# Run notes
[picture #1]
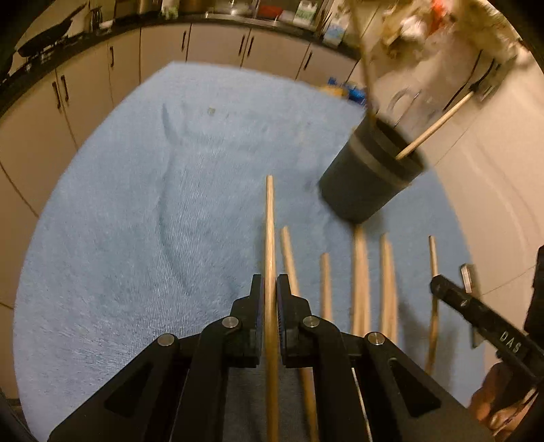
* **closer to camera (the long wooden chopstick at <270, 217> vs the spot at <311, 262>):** The long wooden chopstick at <270, 217>.
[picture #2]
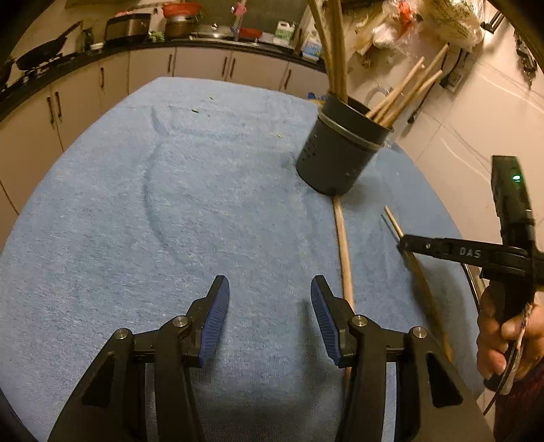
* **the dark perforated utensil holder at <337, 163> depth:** 19.7 cm.
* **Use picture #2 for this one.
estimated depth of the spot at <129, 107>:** 24.6 cm.
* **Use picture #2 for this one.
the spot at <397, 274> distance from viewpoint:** 18.3 cm.
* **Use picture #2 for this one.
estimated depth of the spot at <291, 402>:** 9.4 cm.
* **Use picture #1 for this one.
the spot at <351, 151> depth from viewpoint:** 17.0 cm.
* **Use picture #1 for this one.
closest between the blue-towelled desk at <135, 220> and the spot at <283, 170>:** The blue-towelled desk at <135, 220>.
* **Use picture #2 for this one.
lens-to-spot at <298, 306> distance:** 13.7 cm.
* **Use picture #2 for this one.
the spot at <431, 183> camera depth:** 51.6 cm.
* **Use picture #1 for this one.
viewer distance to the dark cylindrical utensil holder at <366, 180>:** 17.0 cm.
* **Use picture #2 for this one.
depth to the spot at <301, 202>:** 20.5 cm.
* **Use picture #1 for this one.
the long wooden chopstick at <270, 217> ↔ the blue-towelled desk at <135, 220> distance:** 11.5 cm.
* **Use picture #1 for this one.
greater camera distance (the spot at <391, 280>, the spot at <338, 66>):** The spot at <338, 66>.
